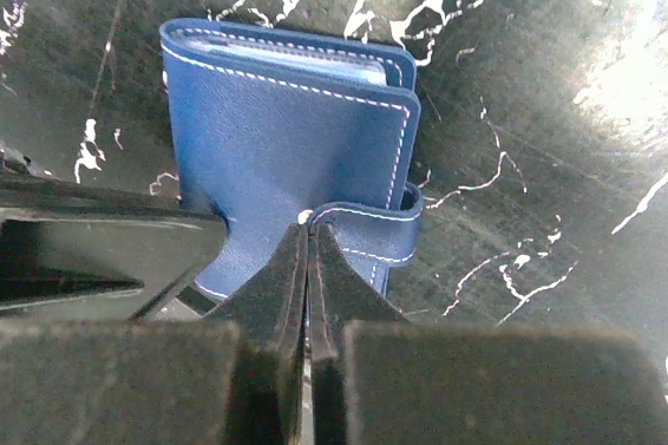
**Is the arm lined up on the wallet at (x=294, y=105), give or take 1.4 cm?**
No

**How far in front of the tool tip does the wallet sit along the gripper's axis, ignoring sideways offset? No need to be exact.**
Approx. 2 cm.

